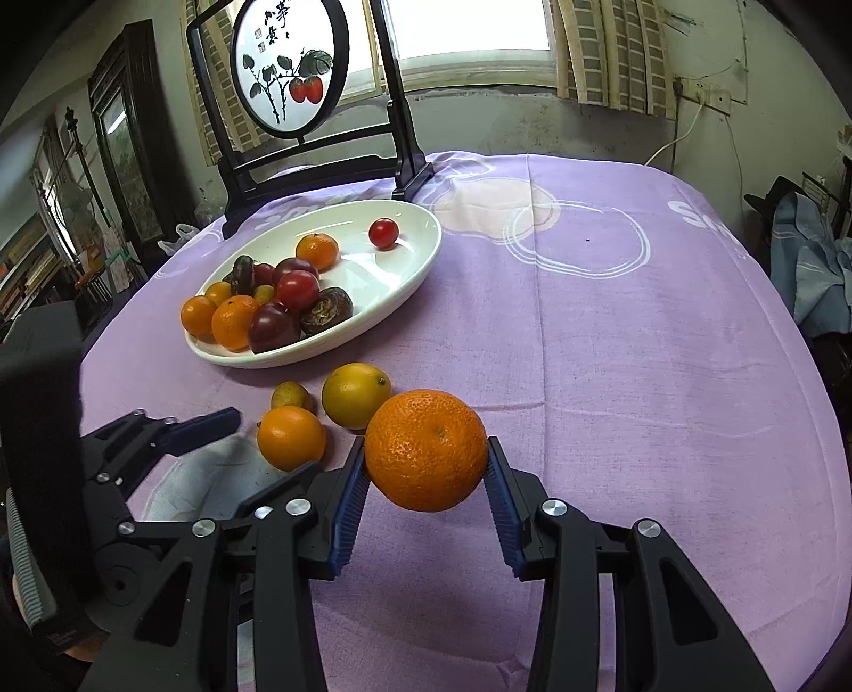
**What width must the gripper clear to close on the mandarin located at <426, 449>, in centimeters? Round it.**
It's about 4 cm across.

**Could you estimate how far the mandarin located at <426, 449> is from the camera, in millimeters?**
I'd estimate 100 mm.

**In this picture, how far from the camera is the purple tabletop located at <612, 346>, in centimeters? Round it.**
Approximately 19 cm.

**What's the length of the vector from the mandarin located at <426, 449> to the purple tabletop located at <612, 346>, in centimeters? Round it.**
They're about 16 cm apart.

